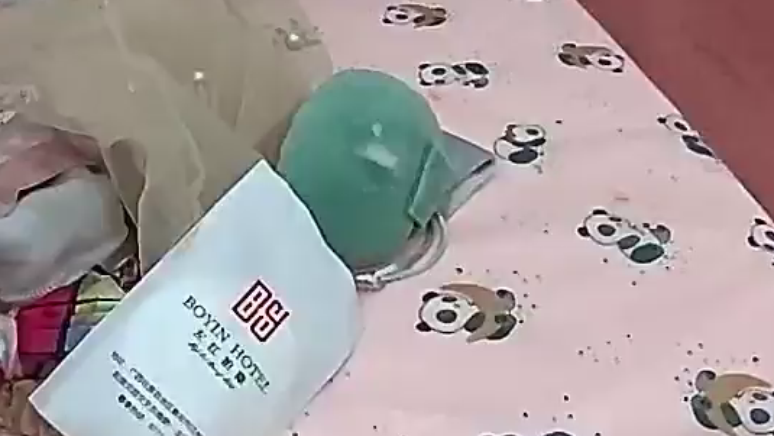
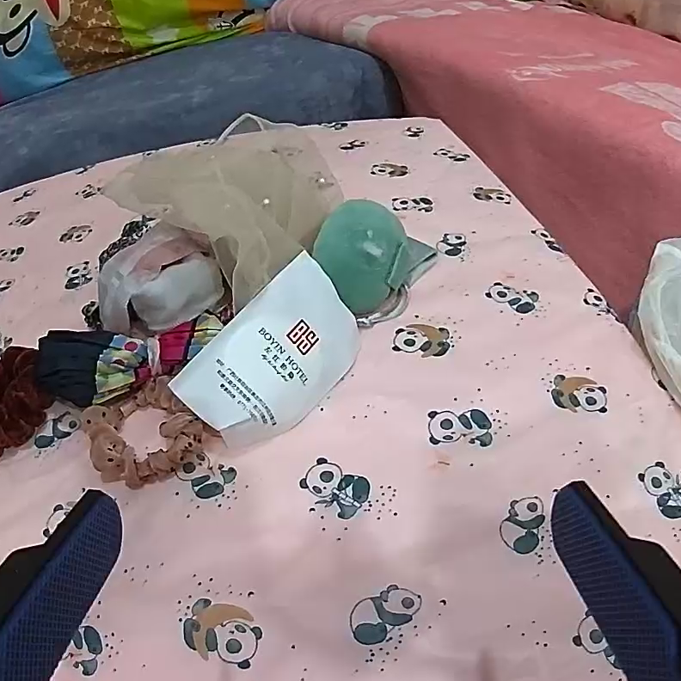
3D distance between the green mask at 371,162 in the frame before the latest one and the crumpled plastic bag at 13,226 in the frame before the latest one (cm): 12.7
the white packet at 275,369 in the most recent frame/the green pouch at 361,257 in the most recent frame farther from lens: green pouch
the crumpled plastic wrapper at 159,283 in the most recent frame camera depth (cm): 29.8
